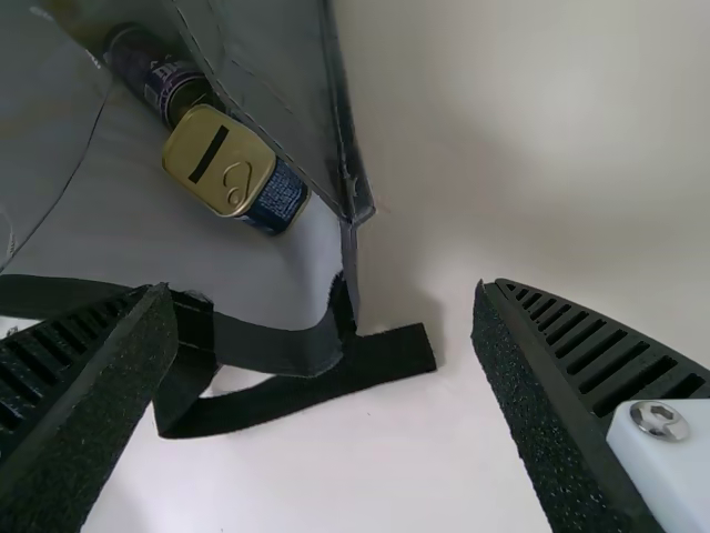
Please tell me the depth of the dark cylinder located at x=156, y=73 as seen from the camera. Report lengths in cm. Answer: 34.0 cm
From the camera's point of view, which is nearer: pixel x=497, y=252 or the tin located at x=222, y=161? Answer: pixel x=497, y=252
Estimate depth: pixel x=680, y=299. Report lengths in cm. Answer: 18.6 cm
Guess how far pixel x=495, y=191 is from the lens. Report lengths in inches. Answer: 9.4 in
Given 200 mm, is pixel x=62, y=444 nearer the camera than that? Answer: yep
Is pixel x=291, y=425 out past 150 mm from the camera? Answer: yep
